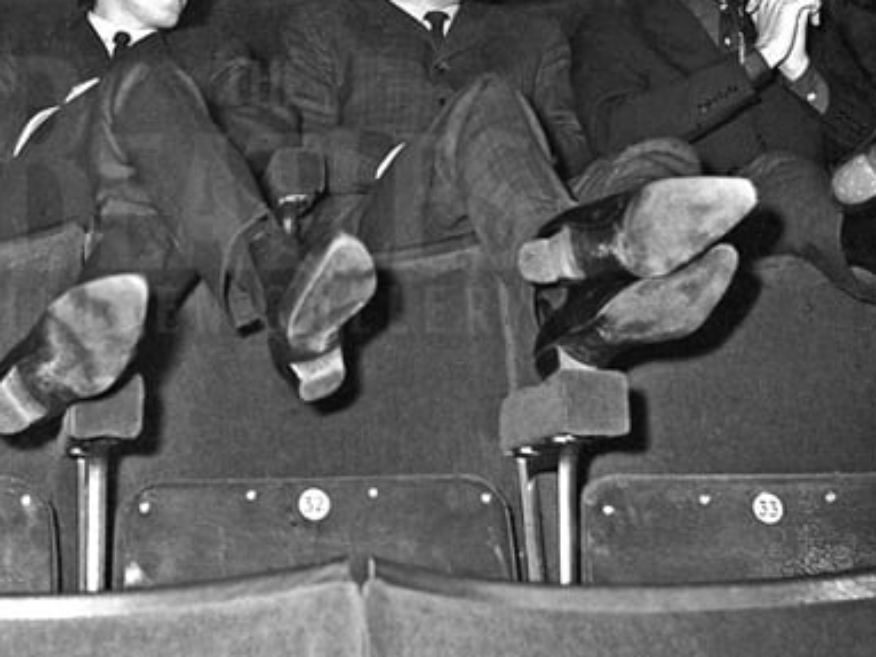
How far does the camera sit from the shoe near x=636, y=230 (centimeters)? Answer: The depth is 278.1cm.
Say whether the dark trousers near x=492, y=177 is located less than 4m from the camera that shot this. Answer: yes
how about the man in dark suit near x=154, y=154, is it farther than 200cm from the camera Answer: yes
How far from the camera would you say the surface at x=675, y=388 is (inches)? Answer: 125.7in from the camera.
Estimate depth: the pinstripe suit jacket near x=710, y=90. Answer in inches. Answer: The pinstripe suit jacket near x=710, y=90 sits about 138.0in away.
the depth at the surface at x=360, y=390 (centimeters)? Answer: Estimated at 319.6cm.
